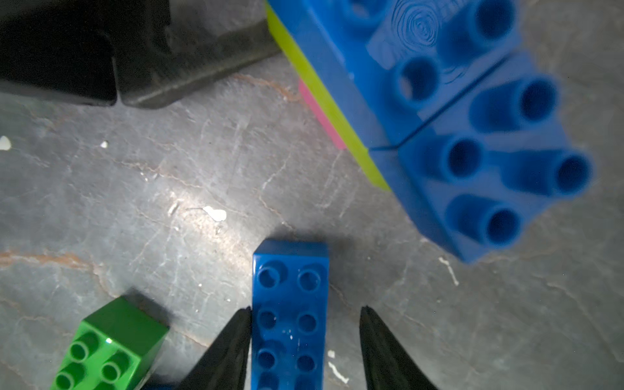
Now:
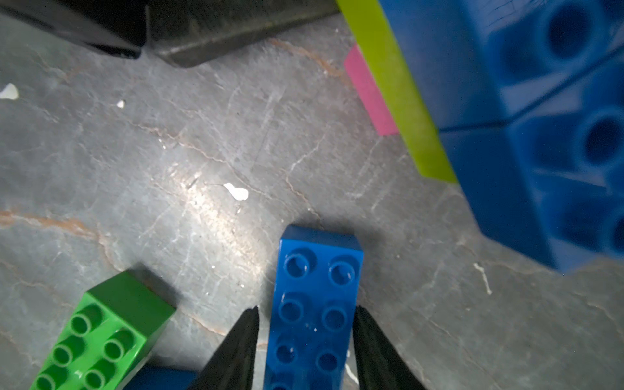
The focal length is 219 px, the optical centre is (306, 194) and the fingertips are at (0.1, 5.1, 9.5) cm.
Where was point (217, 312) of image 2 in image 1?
[208, 327]
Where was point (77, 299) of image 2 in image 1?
[76, 328]
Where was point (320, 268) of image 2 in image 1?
[290, 278]
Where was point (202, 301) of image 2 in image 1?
[193, 318]
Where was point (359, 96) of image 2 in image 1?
[316, 117]
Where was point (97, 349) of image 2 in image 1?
[96, 373]
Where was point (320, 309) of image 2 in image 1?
[293, 315]
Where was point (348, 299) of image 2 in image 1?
[319, 303]
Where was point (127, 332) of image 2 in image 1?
[122, 354]
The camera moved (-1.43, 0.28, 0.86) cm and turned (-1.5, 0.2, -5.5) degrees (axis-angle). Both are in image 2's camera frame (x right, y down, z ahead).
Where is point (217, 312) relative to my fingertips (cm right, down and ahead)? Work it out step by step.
Match in image 1: (208, 327)
Lens distortion: small
Without the rotation = (208, 327) rotated by (1.5, -0.2, 5.5) degrees = (197, 310)
Disparity in x = 197 - 217 = -20 px
Pixels from centre = 197 - 306 = -109 px
Depth = (focal length * move right - pixels from centre * move ahead) / disparity = (219 * (-1.43) - (-109) * 0.86) / (-20) = (-313.17 - (-93.74)) / (-20) = -219.43 / (-20) = 11.0 cm
Right of the camera: about -4.4 cm
Down from the camera: about 5.6 cm
From the fingertips = (right, down, depth) - fingertips = (-4.4, 5.6, 11.0) - (0.1, 5.1, 9.5) = (-4.5, 0.5, 1.5) cm
If I closed now, would that point be between the fingertips? maybe
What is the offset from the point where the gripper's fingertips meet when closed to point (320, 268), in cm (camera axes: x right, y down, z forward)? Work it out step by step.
Match in image 1: (290, 278)
Lens distortion: small
Without the rotation = (290, 278) rotated by (1.5, -0.2, 5.5) degrees = (282, 270)
Disparity in x = 282 - 320 = -38 px
Pixels from centre = 282 - 306 = -24 px
Depth = (focal length * move right - pixels from centre * move ahead) / disparity = (219 * (-1.43) - (-24) * 0.86) / (-38) = (-313.17 - (-20.64)) / (-38) = -292.53 / (-38) = 7.7 cm
Right of the camera: about 0.5 cm
Down from the camera: about 2.4 cm
From the fingertips = (right, down, depth) - fingertips = (0.5, 2.4, 7.7) - (0.1, 5.1, 9.5) = (0.4, -2.7, -1.8) cm
If I closed now, would that point be between the fingertips? no
